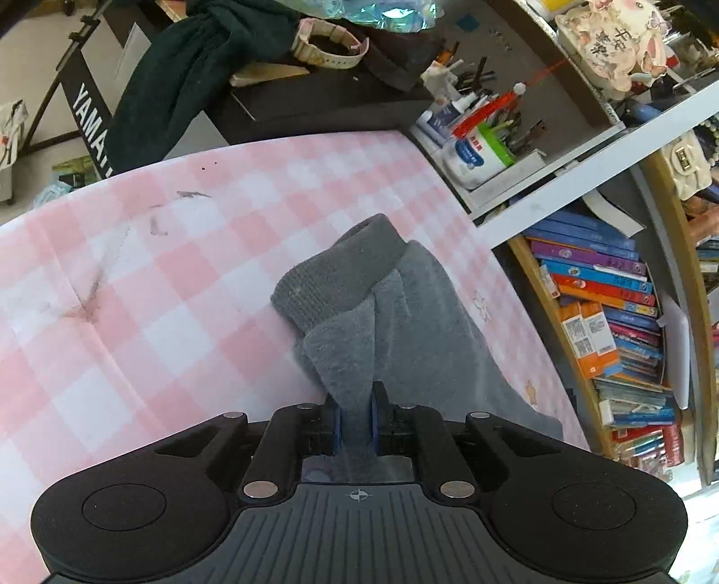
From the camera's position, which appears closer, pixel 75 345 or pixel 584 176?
pixel 75 345

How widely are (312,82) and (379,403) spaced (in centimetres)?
30.1

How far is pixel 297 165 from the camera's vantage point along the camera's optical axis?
244mm

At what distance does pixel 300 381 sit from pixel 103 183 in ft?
0.50

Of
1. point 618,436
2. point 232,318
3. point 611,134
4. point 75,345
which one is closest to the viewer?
point 75,345

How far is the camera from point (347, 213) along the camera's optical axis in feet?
0.86

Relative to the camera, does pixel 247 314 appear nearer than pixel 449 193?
Yes

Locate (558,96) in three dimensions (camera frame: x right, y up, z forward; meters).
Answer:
(0.431, 0.466, 0.526)

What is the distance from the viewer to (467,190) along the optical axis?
53.7cm

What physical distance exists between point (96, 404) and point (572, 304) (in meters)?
0.66

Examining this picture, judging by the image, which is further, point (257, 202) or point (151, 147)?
point (151, 147)

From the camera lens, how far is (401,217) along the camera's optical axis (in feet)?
1.07

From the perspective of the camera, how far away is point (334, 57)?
0.28 m

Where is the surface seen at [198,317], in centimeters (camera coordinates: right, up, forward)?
(-7.7, -0.4, 14.6)

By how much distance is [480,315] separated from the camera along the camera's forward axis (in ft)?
1.20

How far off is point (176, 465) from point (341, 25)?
441 mm

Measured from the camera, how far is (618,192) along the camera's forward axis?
21.19 inches

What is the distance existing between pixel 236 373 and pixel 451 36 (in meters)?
0.81

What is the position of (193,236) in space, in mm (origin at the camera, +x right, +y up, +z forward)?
(-88, 39, 159)

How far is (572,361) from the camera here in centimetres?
52.9

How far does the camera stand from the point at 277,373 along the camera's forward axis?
16.4 centimetres

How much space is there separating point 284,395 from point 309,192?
154 mm

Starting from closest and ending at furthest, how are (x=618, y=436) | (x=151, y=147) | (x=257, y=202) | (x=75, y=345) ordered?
(x=75, y=345), (x=257, y=202), (x=151, y=147), (x=618, y=436)
